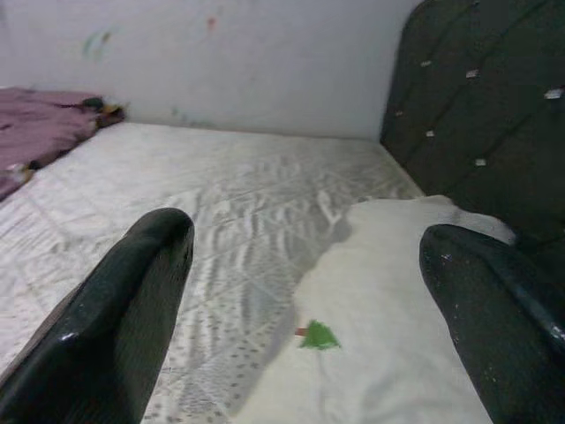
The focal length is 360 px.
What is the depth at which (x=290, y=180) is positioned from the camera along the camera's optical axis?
1.085 metres

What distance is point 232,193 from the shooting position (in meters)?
0.973

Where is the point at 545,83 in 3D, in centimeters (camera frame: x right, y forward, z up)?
(47.7, 65.3, 23.6)

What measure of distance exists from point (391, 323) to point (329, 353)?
0.074 metres

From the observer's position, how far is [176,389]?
0.466m

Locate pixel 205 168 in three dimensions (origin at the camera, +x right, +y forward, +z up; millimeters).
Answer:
(-244, 1109, 136)

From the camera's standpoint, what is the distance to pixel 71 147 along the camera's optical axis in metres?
1.147

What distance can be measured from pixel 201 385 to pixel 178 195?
563 millimetres

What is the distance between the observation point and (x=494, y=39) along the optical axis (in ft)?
2.616

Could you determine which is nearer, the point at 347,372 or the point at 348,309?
the point at 347,372

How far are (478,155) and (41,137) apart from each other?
1.248m

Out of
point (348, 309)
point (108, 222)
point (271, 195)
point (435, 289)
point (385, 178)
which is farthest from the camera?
point (385, 178)

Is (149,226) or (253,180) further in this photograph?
(253,180)

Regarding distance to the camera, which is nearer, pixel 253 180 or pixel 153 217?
pixel 153 217

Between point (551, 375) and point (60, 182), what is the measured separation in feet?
3.599

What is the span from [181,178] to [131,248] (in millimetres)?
995

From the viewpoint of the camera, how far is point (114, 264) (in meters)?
0.069

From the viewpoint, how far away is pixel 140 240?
0.253ft

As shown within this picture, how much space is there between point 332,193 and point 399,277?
0.602 m

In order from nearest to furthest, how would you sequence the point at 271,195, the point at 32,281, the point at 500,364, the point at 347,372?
1. the point at 500,364
2. the point at 347,372
3. the point at 32,281
4. the point at 271,195

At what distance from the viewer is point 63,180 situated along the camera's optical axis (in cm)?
95.8

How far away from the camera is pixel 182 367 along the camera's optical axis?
0.495 m

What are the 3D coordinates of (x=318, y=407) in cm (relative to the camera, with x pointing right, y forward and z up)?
(3.1, 33.0, -18.0)
